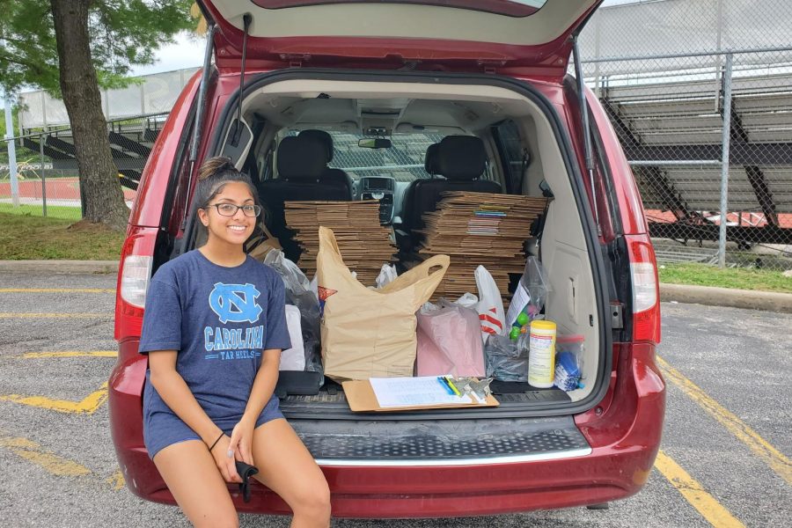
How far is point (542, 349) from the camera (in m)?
2.514
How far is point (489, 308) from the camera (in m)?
3.066
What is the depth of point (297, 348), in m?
2.543
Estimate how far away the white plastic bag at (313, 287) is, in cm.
303.9
